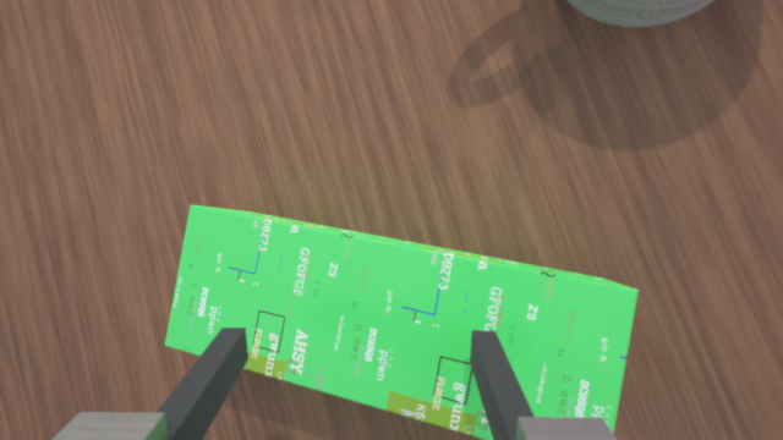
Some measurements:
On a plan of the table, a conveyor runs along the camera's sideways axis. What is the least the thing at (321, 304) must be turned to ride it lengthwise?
10 degrees

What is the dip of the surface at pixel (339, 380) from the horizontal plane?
0 degrees

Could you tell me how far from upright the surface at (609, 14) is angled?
4 degrees

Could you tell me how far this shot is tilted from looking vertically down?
14 degrees

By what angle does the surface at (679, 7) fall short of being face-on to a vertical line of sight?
86 degrees

